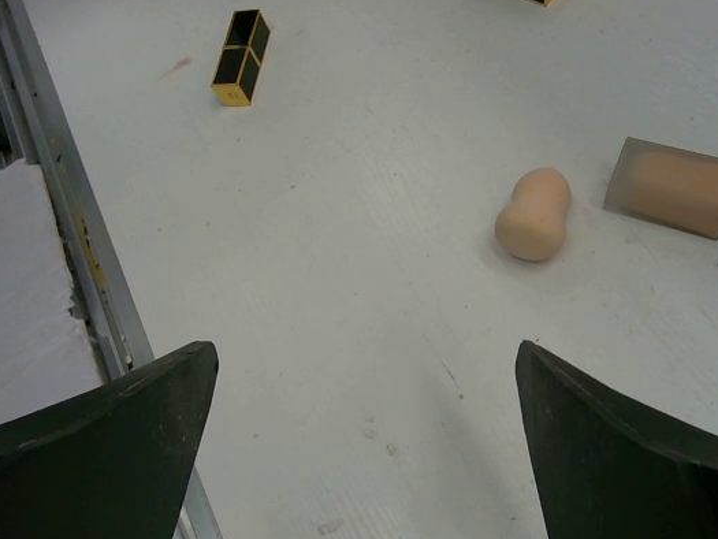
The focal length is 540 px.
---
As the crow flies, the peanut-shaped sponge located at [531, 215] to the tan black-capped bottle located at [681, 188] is 7.9 cm.
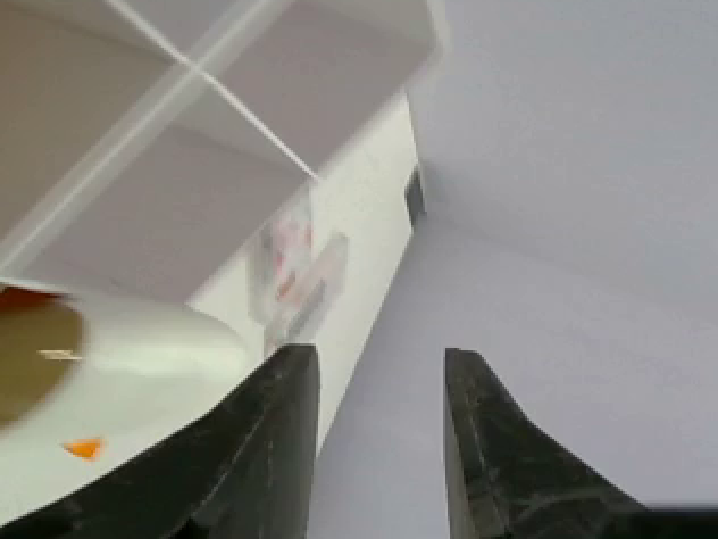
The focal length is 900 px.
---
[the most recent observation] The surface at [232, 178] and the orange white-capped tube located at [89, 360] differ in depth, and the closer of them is the orange white-capped tube located at [89, 360].
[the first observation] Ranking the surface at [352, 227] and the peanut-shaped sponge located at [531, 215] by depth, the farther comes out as the surface at [352, 227].
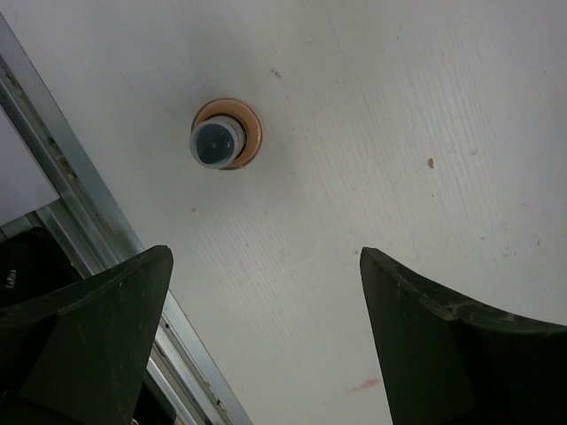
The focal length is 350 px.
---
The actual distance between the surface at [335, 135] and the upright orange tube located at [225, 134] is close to 11.2 cm.
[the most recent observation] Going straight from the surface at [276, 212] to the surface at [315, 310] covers 8.5 cm.
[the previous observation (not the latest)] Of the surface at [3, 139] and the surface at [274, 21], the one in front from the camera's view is the surface at [3, 139].
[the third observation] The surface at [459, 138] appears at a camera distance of 22.9 cm.
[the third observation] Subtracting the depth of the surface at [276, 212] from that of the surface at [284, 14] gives -3.7 cm.
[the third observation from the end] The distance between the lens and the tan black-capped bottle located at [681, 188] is 27.4 cm.
